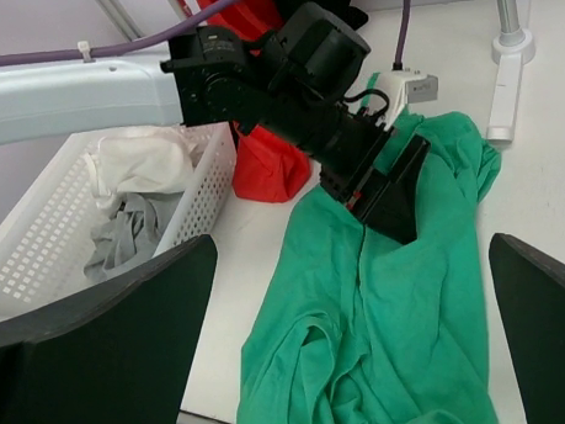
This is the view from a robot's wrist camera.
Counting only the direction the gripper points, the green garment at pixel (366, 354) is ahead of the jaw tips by 8.4 centimeters.
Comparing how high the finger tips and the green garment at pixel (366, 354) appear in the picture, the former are higher.
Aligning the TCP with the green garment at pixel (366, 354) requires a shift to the right.
